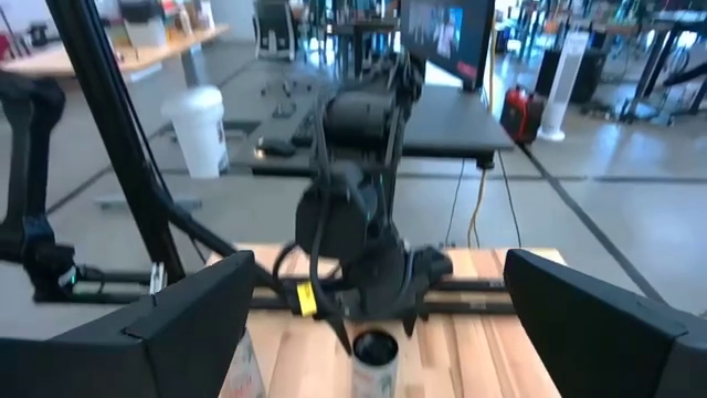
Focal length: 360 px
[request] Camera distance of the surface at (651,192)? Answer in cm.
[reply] 259.7 cm
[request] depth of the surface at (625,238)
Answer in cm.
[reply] 216.3 cm
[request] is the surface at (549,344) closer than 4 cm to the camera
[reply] No
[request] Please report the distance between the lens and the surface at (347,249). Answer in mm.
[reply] 281 mm
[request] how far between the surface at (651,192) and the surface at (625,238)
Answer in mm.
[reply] 742 mm
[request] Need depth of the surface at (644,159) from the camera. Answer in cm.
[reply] 305.3 cm
